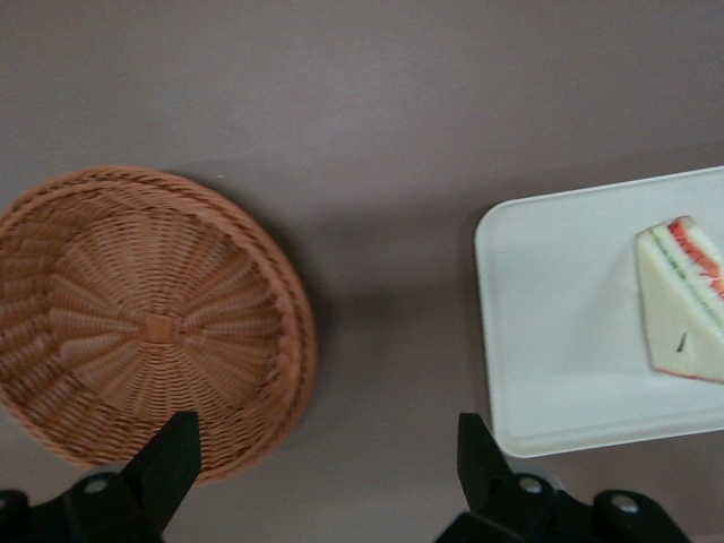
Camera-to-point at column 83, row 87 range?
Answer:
363 mm
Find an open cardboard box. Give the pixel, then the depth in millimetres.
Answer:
open cardboard box not found
